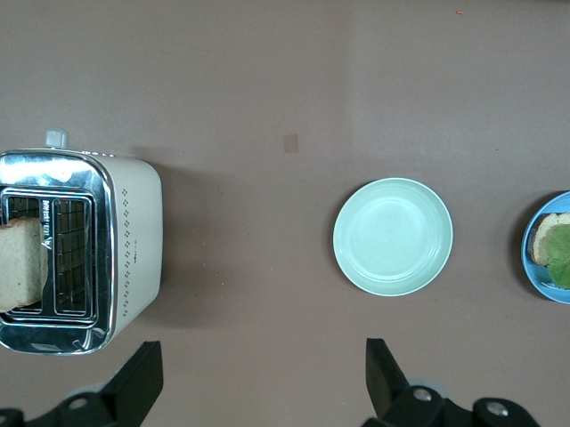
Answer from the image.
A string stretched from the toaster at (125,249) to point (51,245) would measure 8 cm.
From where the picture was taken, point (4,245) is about 37 cm away.
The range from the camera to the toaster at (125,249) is 43 cm.
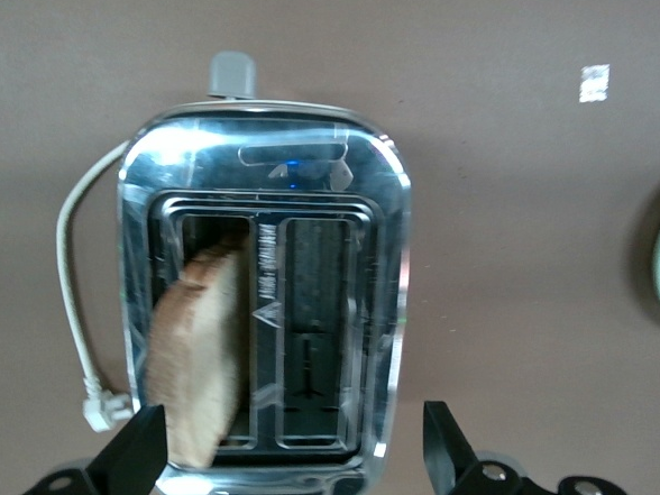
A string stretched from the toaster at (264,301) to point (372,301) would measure 6 cm.
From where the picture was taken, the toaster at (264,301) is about 23 cm away.
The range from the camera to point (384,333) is 24 cm.
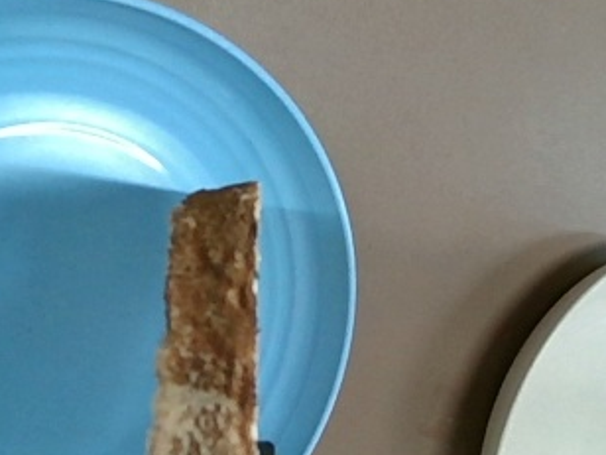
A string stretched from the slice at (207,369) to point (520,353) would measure 26 cm.
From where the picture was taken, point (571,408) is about 38 cm away.
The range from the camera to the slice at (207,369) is 12 cm.
